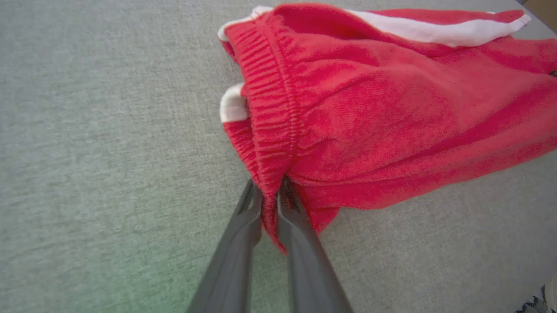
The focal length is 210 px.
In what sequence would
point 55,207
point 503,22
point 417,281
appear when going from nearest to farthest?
point 55,207, point 417,281, point 503,22

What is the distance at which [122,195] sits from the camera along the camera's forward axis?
0.290ft

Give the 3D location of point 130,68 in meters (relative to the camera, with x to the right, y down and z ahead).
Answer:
(-0.077, -0.044, 0.110)

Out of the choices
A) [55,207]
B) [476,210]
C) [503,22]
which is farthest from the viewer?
[503,22]

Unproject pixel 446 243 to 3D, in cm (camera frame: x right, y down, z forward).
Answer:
(9.7, 5.3, 11.8)

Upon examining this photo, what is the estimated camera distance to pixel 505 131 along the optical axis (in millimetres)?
137

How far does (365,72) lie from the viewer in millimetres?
85

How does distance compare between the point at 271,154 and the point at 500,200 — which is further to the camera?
the point at 500,200

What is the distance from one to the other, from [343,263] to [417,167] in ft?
0.205

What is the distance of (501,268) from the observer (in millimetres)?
121

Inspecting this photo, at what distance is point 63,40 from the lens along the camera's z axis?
112 millimetres

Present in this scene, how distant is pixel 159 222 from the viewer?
0.088 meters

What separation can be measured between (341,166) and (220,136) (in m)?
0.058

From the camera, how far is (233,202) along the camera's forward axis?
9.6cm

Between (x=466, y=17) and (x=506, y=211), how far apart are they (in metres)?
0.157

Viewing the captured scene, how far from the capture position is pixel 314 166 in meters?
0.092

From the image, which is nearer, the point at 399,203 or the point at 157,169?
the point at 157,169

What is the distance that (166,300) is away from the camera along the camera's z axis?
8.1 cm

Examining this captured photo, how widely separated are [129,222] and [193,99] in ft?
0.205

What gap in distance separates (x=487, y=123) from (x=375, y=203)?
0.102m

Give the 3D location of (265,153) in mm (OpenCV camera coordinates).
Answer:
(-4, 1, 82)

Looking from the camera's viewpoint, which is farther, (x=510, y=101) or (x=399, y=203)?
(x=510, y=101)

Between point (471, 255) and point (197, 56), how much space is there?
0.642 ft
